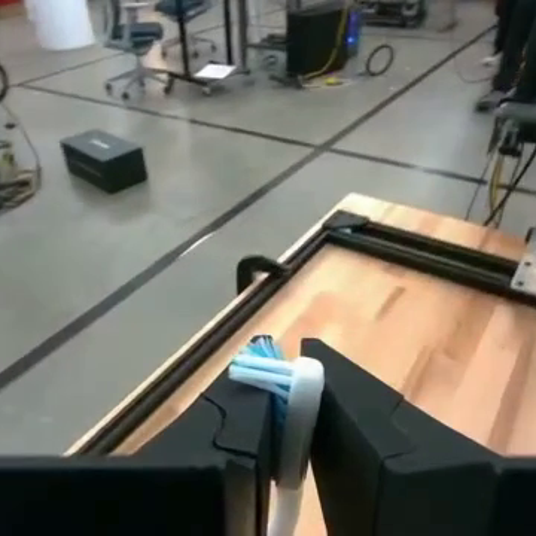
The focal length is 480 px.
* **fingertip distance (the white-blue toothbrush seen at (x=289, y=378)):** 2.6 cm.
